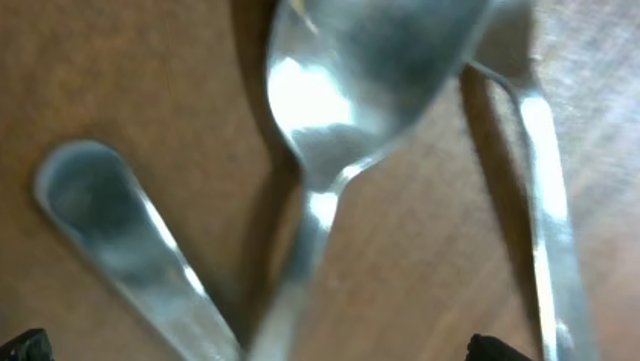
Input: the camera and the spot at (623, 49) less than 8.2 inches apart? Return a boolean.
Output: True
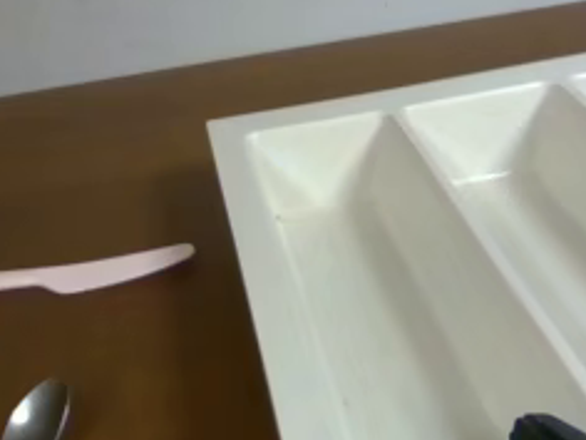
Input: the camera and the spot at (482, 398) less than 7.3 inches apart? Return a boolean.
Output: False
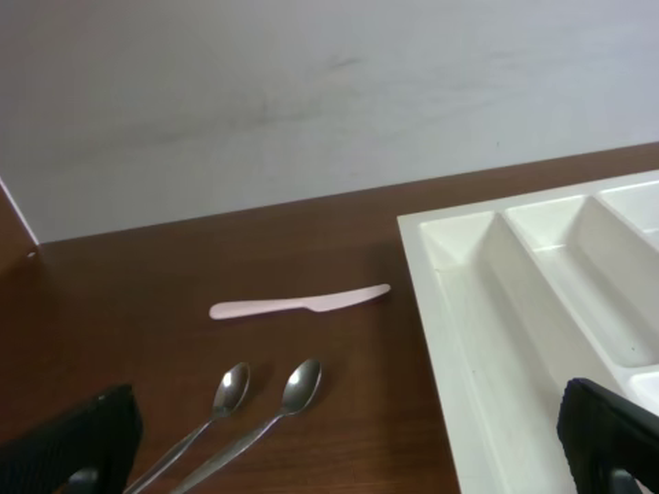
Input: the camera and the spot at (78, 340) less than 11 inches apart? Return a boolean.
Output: False
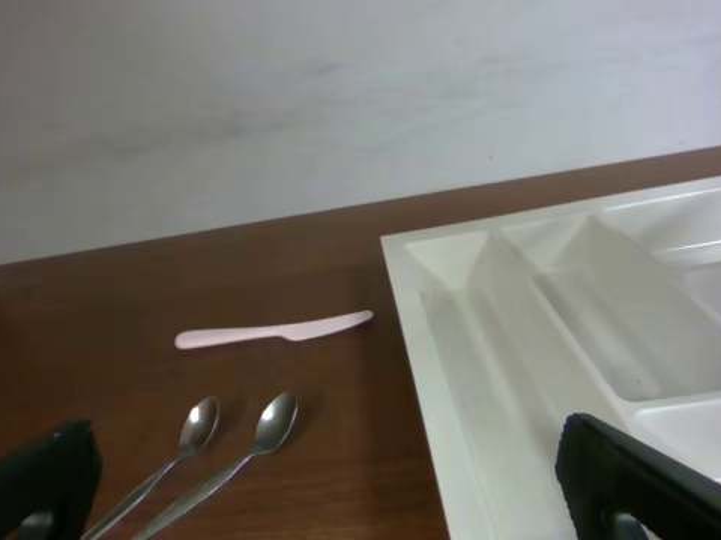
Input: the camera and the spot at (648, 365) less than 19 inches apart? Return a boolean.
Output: True
